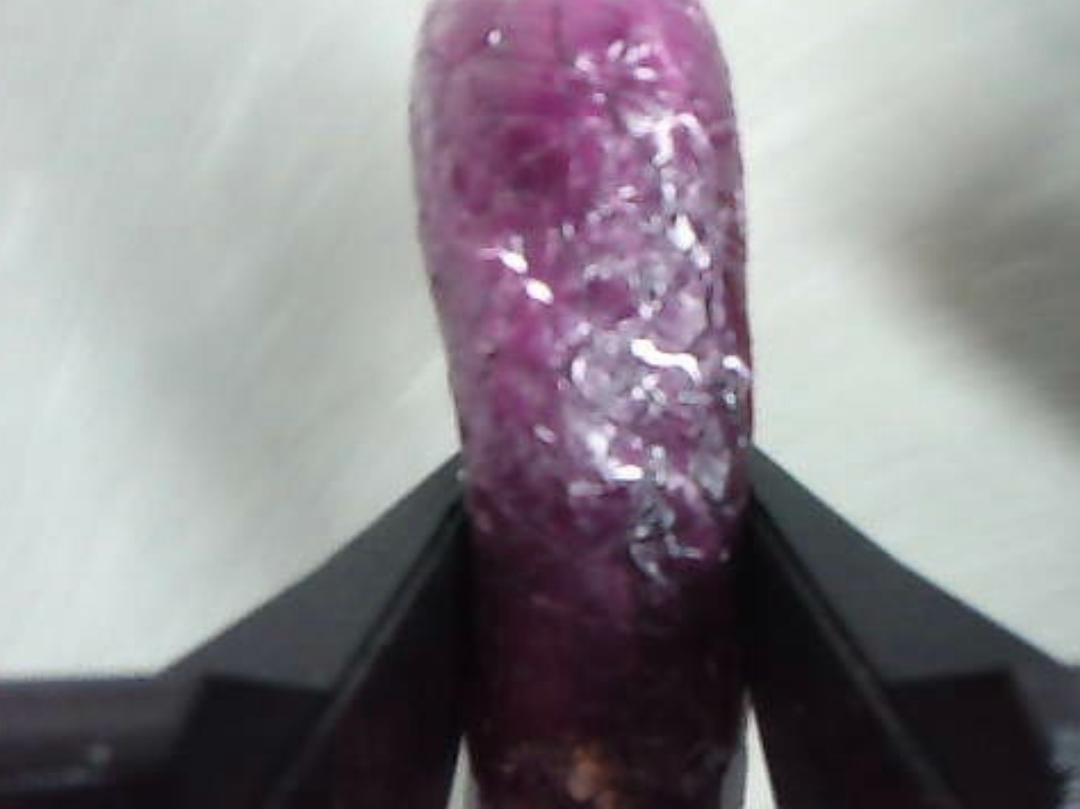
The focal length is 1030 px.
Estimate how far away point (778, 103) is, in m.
0.443
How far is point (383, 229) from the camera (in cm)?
42.8
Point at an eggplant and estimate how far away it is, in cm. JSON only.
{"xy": [591, 333], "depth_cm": 9.4}
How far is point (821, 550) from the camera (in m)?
0.098
